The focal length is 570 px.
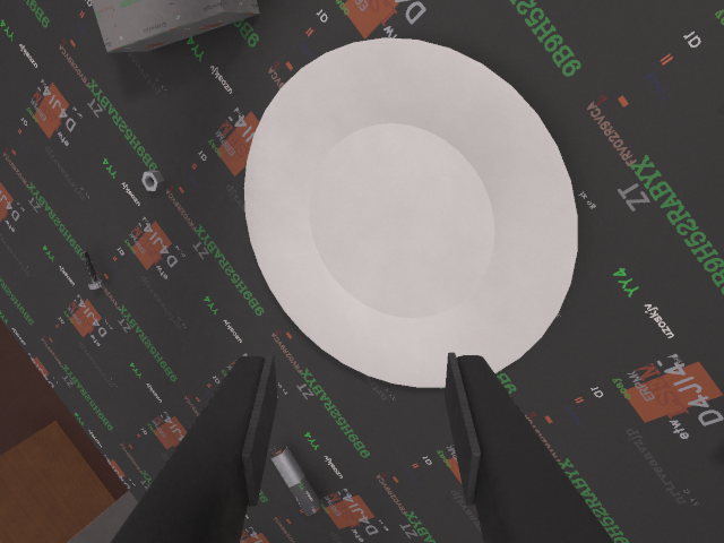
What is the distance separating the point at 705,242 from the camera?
32.0 centimetres

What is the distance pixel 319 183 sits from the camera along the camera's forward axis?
417 millimetres

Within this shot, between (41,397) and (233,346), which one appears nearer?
(233,346)

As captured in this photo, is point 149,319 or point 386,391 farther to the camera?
point 149,319

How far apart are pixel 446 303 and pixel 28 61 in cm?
43.3

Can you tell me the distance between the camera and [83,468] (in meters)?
2.543

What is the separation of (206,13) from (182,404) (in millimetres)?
386

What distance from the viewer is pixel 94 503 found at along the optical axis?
8.217 ft

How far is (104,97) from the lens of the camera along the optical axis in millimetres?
490

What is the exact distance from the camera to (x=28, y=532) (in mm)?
2290

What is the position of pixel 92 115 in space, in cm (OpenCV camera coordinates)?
(-23.8, -13.7, 50.4)

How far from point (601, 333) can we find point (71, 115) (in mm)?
476

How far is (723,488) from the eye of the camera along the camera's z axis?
36.4 cm

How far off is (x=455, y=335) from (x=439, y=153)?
5.01 inches

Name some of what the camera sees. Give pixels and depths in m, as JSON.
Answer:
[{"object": "bolt", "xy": [94, 278], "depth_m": 0.570}, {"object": "battery", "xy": [296, 481], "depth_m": 0.528}, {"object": "nut", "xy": [152, 183], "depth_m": 0.496}, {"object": "plate", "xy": [410, 210], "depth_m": 0.392}]

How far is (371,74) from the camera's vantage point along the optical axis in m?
0.362

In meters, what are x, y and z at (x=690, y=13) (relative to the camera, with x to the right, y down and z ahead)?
(0.165, -0.130, 0.287)

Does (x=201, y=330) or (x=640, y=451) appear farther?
(x=201, y=330)
